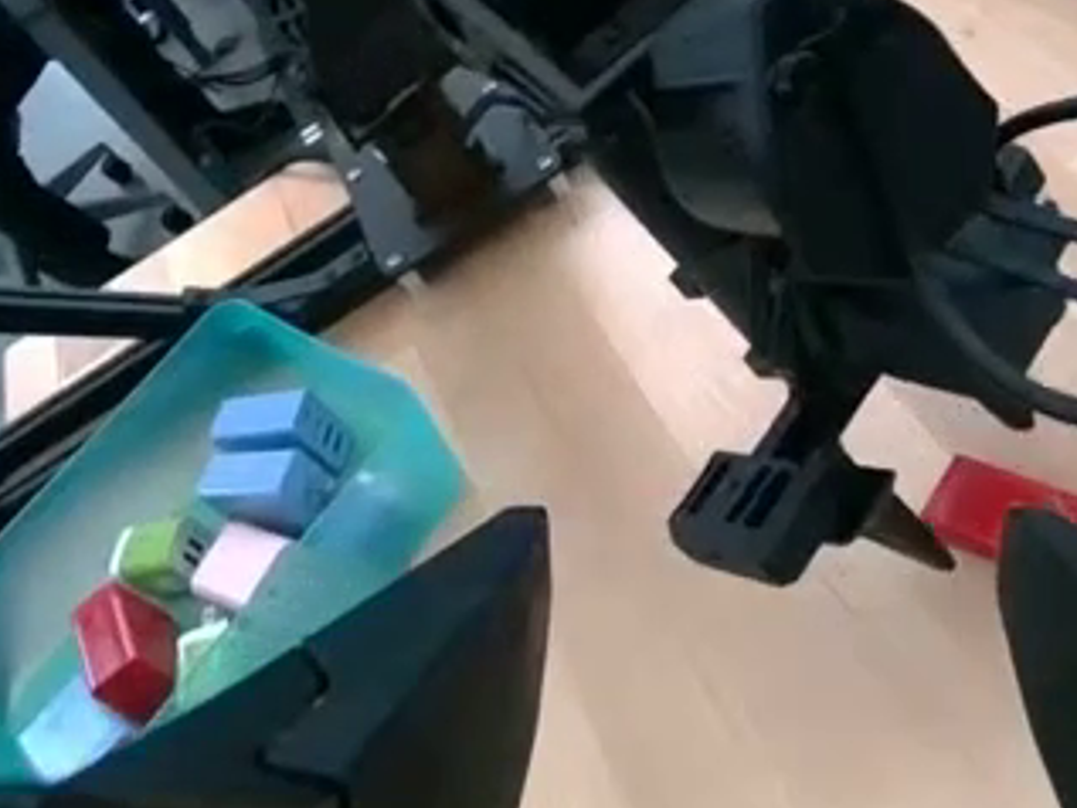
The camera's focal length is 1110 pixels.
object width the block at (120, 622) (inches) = 1.7
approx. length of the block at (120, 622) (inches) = 2.5
